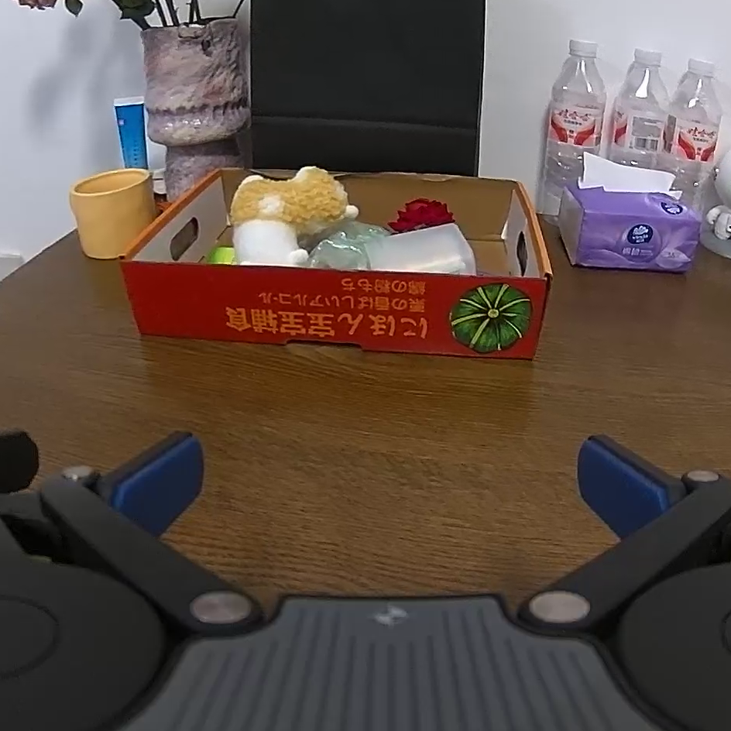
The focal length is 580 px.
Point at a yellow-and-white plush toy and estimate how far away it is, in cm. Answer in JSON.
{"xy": [269, 214], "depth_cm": 47.9}
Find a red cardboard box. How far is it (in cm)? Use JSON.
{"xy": [489, 315], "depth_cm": 41.5}
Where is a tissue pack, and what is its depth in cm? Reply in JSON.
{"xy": [647, 231], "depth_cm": 55.0}
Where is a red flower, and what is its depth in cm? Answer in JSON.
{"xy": [420, 214], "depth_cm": 52.5}
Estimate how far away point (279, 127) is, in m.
0.620
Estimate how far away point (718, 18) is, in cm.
56.0
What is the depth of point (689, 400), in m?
0.391
